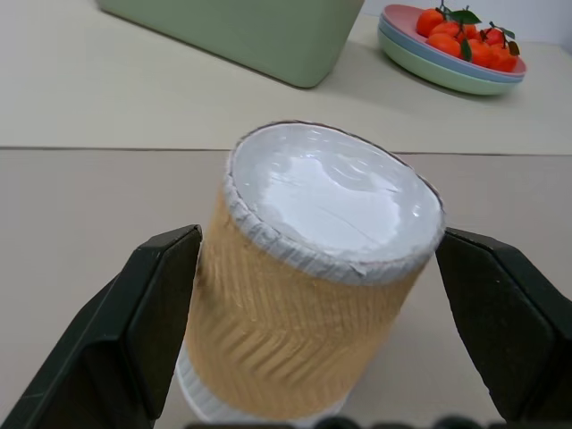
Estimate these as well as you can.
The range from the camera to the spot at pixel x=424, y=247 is 8 cm.
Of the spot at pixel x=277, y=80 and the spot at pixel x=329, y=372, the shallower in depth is the spot at pixel x=329, y=372.
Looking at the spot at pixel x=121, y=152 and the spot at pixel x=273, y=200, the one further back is the spot at pixel x=121, y=152.
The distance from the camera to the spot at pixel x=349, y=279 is 7 cm.
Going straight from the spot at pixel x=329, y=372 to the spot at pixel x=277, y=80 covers 28 cm.
